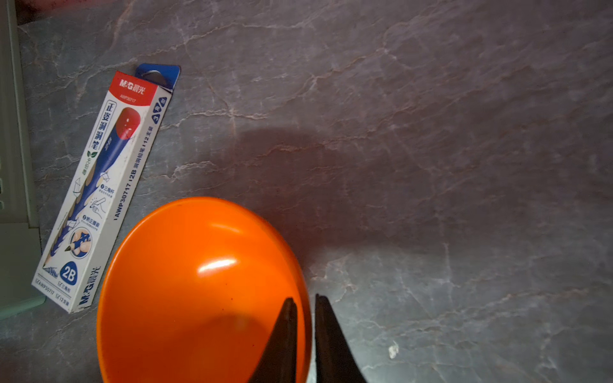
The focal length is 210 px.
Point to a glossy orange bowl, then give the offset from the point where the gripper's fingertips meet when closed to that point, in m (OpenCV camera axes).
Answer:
[199, 291], offset (-0.068, 0.012, 0.044)

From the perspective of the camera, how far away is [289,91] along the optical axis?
164 millimetres

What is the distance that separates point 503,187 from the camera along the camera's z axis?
13.0 centimetres

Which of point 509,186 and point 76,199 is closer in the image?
point 509,186

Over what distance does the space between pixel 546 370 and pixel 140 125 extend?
0.299 metres

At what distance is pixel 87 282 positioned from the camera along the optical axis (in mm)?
170

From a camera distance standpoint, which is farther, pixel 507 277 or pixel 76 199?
pixel 76 199

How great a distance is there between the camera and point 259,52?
0.173 meters

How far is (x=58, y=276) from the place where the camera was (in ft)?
0.556

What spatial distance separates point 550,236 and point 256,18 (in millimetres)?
245

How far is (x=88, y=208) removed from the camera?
0.558 feet

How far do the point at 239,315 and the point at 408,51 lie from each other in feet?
0.669

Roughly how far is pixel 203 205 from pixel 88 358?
18.6 centimetres

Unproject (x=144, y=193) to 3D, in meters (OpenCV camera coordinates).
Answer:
(-0.132, 0.005, 0.180)

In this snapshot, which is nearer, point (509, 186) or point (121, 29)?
point (509, 186)

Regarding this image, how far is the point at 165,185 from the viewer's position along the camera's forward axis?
17.7 centimetres

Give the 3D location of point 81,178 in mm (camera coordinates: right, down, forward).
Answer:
(-181, -7, 175)

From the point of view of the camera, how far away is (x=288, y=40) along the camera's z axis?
16.9cm
